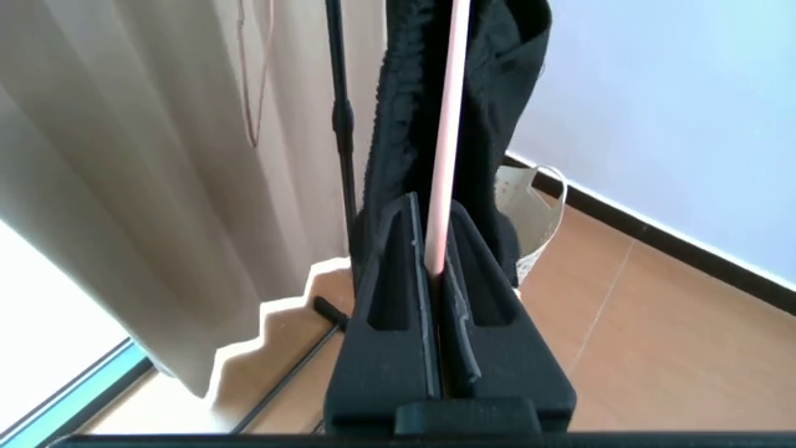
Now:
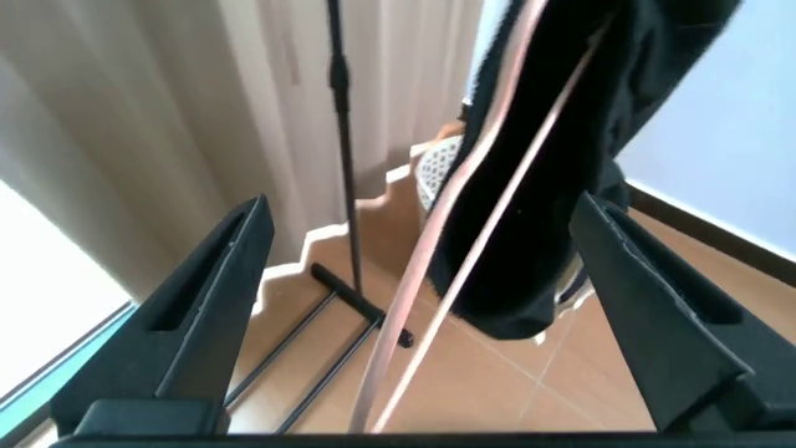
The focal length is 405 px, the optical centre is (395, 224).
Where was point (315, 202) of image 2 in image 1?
[319, 235]
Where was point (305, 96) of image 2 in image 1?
[310, 135]
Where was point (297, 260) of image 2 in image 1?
[301, 294]
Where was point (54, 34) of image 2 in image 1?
[72, 84]
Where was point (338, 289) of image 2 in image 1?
[341, 322]
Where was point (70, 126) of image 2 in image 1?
[81, 169]
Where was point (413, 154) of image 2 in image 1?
hidden
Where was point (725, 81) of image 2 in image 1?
[724, 118]
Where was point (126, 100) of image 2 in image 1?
[136, 143]
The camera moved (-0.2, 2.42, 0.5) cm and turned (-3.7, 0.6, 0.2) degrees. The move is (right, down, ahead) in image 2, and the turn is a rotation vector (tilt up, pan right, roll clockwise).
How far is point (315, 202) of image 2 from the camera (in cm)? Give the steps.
Same point in image 1: (319, 235)
Lens distortion: small
With the camera's turn undone = (319, 235) rotated by (3.7, -0.6, -0.2) degrees = (315, 209)
Parallax in y = 209 − 202 = 7 px, too small to triangulate
Depth by eye ≈ 111.6 cm
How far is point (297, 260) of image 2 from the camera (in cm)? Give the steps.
Same point in image 1: (301, 294)
Lens distortion: small
With the camera's turn undone = (301, 294) rotated by (3.7, -0.6, -0.2) degrees = (298, 268)
Parallax in y = 268 − 260 = 8 px, too small to triangulate
Depth by eye ≈ 126.5 cm
